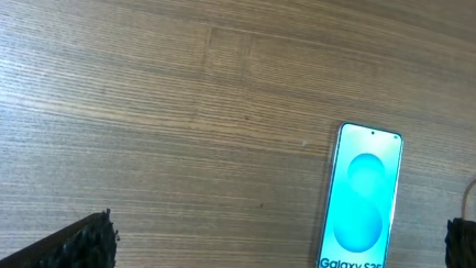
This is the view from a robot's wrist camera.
- Horizontally speaking, is the phone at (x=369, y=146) right of the tool tip? Return a boolean.
- True
- How much reach is still needed along the approach axis to get level with the phone?
- 9.0 inches.
